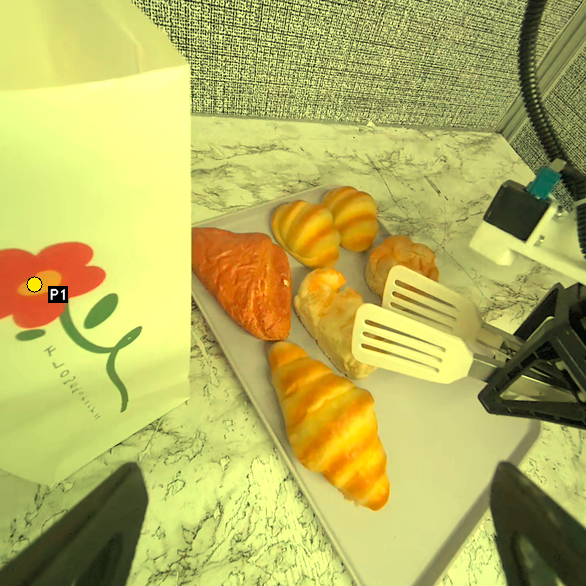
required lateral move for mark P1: left
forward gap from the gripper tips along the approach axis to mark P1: 4 centimeters
